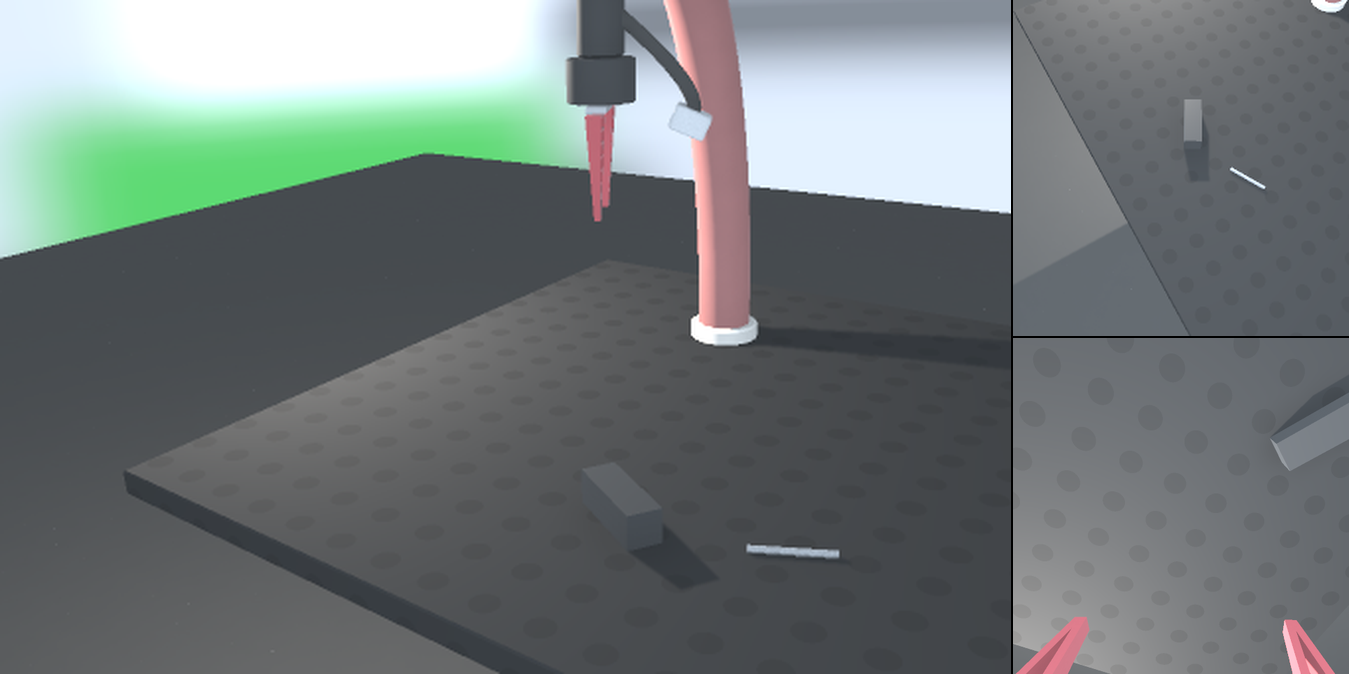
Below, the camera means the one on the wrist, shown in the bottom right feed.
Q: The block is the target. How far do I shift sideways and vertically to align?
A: 124 mm right, 32 mm up.
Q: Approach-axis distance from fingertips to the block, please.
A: 237 mm.
